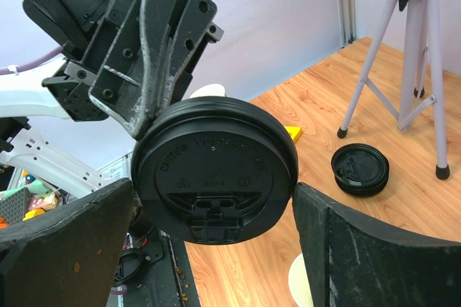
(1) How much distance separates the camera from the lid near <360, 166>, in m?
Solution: 0.500 m
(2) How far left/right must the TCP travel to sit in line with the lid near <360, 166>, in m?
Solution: right by 0.257 m
